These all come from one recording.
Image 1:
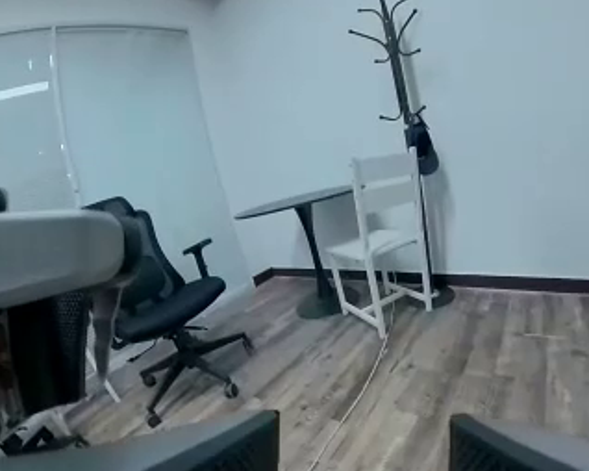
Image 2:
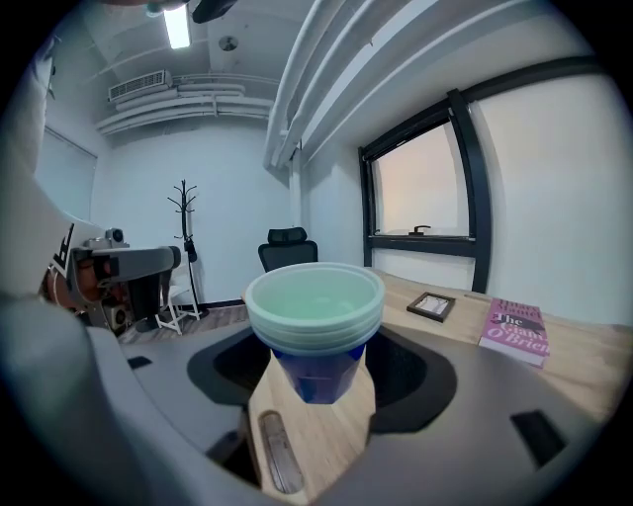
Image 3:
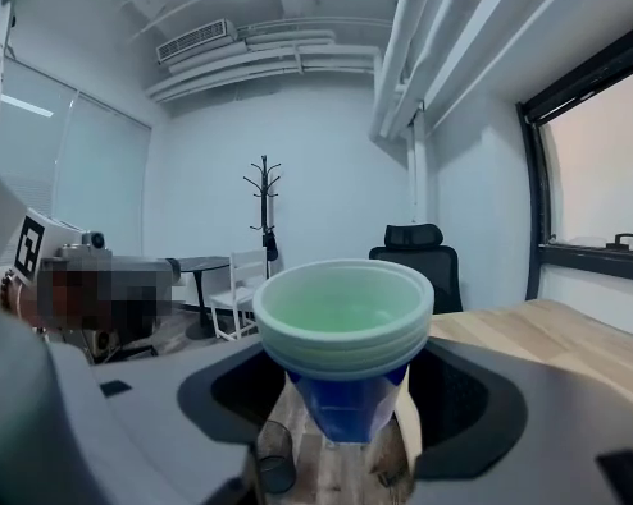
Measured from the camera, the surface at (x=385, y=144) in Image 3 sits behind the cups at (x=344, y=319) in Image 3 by 1.59 m.
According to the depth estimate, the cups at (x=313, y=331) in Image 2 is 0.05 m from the camera.
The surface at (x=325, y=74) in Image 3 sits 1.67 m from the camera.
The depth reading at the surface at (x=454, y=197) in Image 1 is 1.42 m.
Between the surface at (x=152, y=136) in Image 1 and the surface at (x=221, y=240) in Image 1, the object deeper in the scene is the surface at (x=221, y=240) in Image 1.
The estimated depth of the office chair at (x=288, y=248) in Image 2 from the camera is 1.21 m.
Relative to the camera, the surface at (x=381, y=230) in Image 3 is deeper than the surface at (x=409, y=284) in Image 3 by 1.75 m.
